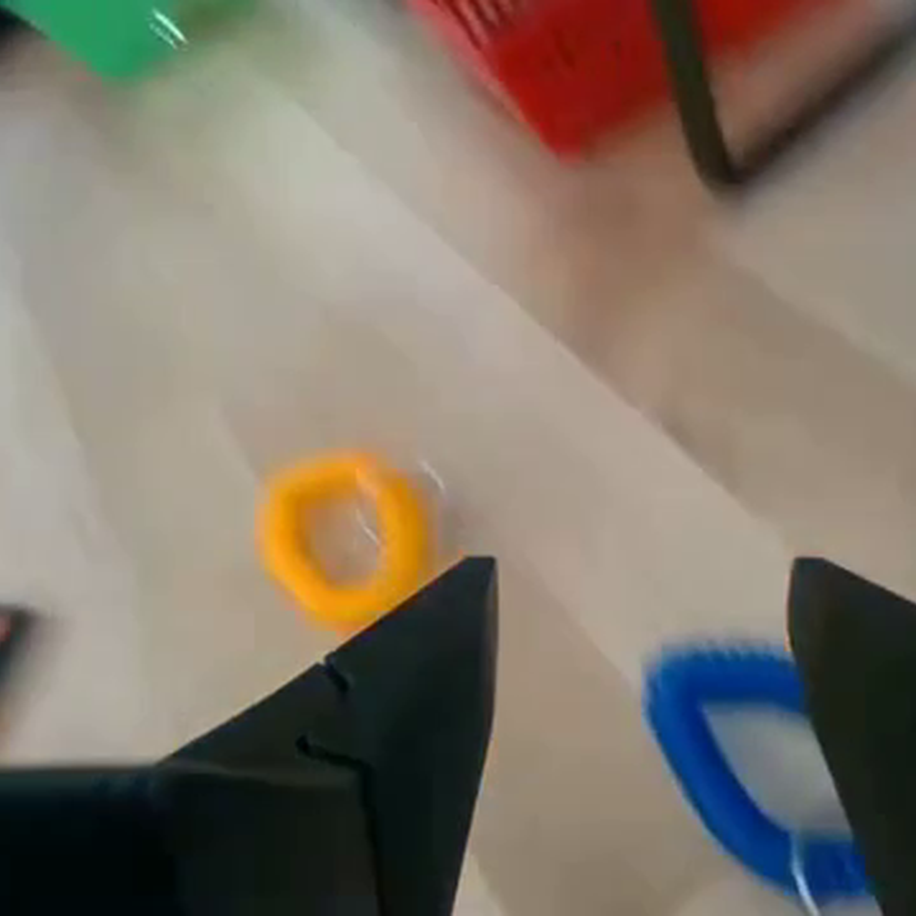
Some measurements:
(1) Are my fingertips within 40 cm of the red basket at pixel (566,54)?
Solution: yep
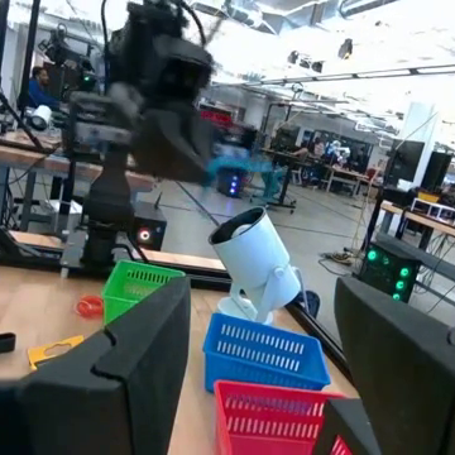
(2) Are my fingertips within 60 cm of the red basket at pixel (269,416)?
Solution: yep
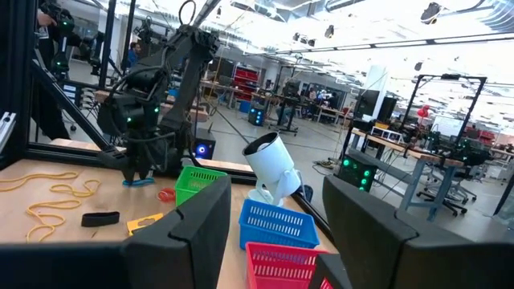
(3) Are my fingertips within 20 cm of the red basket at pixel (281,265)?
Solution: nope
